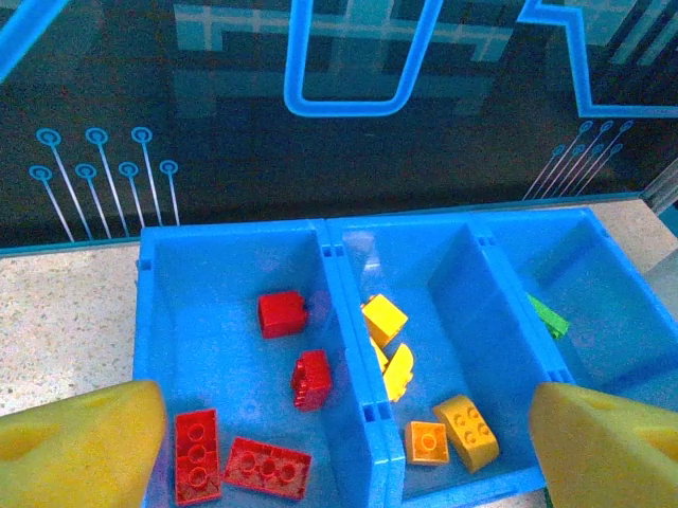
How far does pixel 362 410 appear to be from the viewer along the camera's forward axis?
273 millimetres

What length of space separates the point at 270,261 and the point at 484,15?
300mm

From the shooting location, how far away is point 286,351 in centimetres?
40.2

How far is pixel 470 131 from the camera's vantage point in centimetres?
49.1

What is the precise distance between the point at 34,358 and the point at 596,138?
2.318 feet

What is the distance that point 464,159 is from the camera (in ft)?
1.72

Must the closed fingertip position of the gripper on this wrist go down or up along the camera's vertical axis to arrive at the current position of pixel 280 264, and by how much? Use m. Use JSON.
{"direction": "up", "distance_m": 0.024}

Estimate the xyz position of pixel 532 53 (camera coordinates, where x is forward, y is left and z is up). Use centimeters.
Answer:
(42.3, -20.0, 20.8)

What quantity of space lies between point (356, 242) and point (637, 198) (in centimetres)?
60.3

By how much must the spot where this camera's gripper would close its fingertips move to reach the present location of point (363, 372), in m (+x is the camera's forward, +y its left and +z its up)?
(0.196, -0.016, -0.049)

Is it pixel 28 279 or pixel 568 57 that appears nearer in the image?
pixel 28 279

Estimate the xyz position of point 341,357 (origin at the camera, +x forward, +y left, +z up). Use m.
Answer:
(0.306, -0.002, -0.077)

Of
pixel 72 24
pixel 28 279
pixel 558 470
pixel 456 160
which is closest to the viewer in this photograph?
pixel 558 470

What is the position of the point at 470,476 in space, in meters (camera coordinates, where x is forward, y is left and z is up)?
(0.356, -0.115, -0.194)

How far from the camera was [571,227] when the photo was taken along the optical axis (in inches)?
17.77

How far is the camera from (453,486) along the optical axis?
31.2cm

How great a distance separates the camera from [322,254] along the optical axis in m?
0.34

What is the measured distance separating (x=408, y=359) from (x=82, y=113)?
1.172ft

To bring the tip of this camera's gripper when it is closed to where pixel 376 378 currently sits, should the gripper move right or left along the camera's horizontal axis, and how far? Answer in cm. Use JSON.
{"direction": "right", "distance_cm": 2.5}

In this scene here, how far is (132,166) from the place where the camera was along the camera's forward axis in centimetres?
39.7

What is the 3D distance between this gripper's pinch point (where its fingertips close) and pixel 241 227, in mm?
272

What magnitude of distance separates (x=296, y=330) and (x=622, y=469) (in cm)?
35.9

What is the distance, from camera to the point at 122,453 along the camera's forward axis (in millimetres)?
78

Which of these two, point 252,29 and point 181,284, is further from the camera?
point 181,284

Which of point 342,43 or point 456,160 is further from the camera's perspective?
point 456,160

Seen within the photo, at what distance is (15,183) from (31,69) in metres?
0.12

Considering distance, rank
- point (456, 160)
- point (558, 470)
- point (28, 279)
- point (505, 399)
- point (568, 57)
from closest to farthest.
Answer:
point (558, 470)
point (505, 399)
point (28, 279)
point (568, 57)
point (456, 160)
